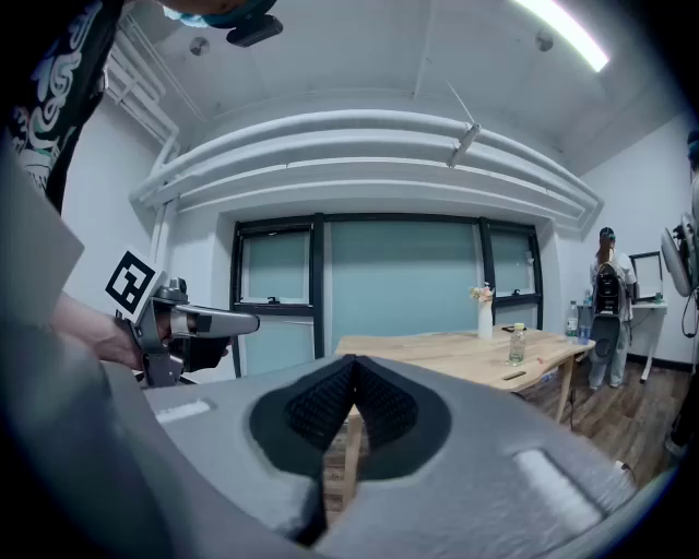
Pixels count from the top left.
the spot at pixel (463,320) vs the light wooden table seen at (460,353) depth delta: 0.70 m.
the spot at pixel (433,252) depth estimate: 1.46 m.
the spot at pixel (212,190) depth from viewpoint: 1.15 m.
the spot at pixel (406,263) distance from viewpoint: 1.46 m.
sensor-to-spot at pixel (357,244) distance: 1.49 m.
